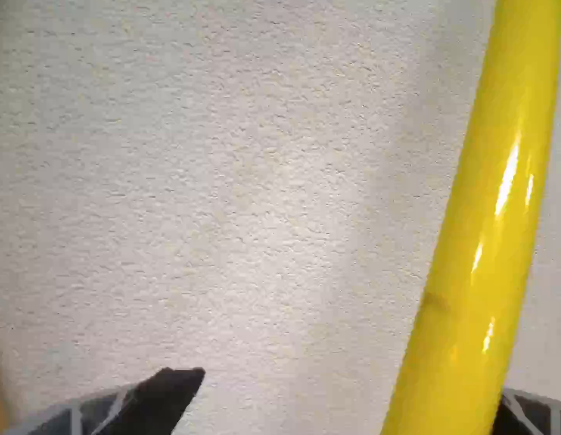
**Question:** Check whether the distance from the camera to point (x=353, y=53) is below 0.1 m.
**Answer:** no

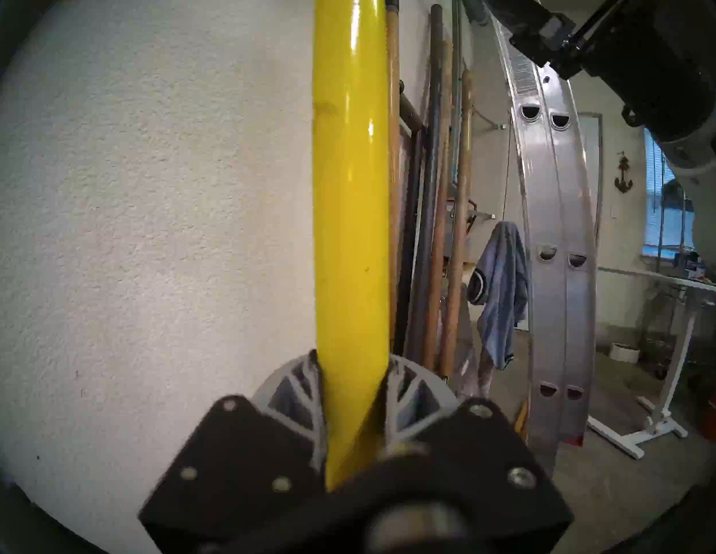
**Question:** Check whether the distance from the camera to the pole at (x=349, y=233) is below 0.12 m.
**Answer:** yes

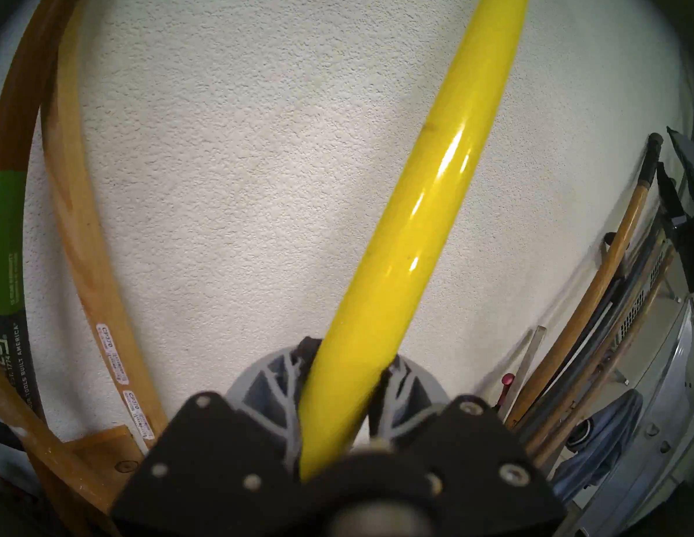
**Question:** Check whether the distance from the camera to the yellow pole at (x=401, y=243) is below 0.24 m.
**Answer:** yes

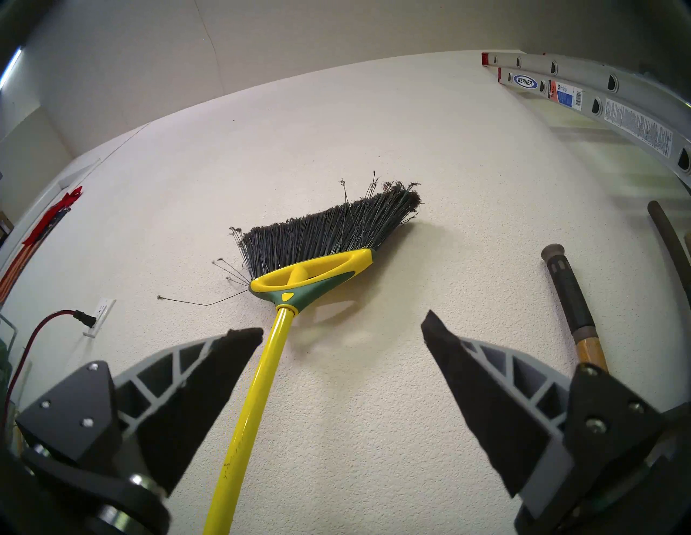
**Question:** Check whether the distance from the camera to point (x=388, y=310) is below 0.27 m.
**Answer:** no

